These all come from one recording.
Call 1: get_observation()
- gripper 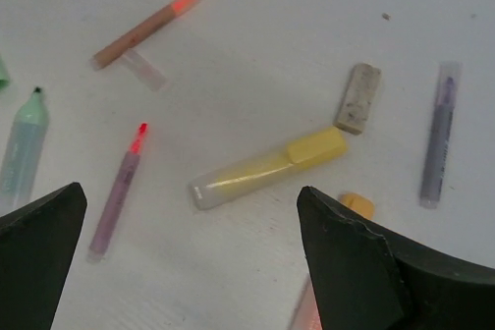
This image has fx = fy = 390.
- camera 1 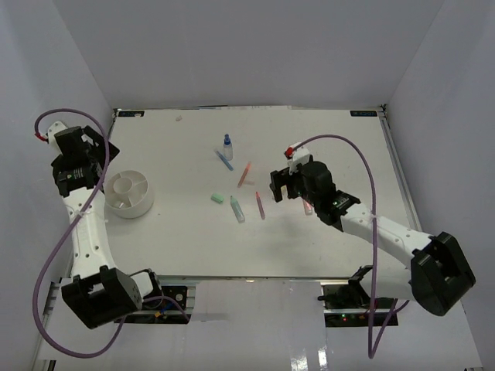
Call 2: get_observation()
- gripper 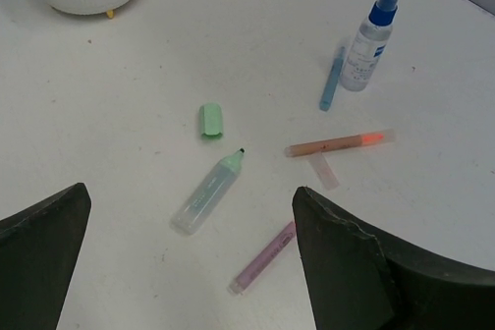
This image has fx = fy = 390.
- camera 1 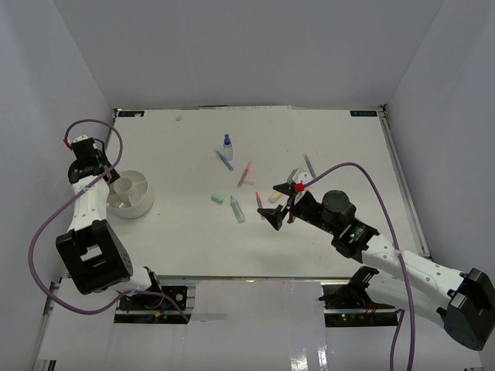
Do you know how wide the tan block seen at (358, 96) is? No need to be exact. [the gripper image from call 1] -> 22 mm
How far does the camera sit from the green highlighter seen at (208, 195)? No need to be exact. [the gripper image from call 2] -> 363 mm
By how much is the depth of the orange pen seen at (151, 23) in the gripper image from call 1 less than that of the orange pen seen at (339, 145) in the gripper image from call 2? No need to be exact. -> 87 mm
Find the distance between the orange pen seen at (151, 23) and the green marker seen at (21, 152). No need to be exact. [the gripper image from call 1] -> 142 mm
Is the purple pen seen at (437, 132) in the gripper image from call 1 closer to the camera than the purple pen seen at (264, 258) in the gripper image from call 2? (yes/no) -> Yes
